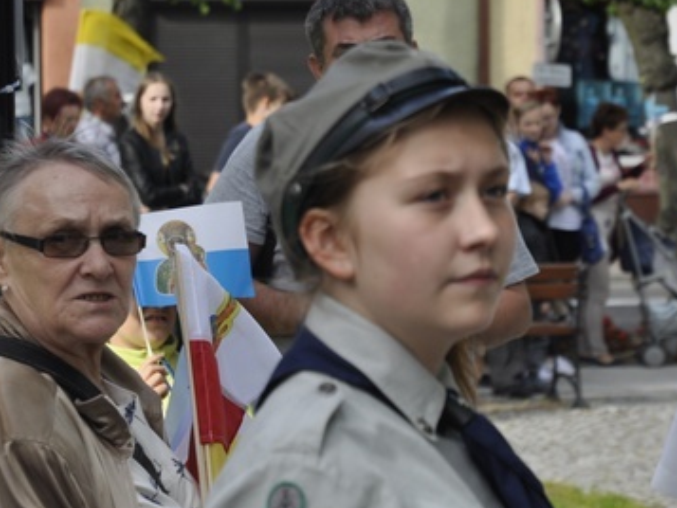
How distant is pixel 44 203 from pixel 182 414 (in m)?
0.81

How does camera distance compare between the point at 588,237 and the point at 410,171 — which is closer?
the point at 410,171

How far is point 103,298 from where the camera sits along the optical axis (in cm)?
390

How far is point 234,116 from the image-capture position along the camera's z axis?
90.0 ft

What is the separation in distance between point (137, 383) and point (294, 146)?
5.84ft

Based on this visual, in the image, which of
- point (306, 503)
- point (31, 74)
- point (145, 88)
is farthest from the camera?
point (31, 74)

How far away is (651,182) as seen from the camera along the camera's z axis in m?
26.7

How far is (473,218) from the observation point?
234 centimetres

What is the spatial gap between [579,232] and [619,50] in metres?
12.9

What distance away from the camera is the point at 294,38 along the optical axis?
27417mm

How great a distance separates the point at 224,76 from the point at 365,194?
82.9 feet

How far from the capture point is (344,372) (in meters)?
2.36

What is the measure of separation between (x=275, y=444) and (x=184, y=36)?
25419 millimetres

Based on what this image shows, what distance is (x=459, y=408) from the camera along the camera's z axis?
2.45 meters

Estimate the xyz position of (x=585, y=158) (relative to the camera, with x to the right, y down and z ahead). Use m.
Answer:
(1.71, -0.66, 14.81)

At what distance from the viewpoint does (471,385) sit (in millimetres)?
2857

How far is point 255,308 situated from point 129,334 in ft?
1.29

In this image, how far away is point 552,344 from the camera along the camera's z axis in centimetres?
1318

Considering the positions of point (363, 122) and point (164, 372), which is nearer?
point (363, 122)

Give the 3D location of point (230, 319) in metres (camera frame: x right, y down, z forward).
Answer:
(-0.23, 0.14, 4.58)

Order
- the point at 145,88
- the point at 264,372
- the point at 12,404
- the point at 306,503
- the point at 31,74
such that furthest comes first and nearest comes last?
the point at 31,74, the point at 145,88, the point at 264,372, the point at 12,404, the point at 306,503

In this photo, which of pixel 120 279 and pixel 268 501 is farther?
pixel 120 279

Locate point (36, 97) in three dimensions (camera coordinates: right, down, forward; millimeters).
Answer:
(-3804, -1974, 26954)
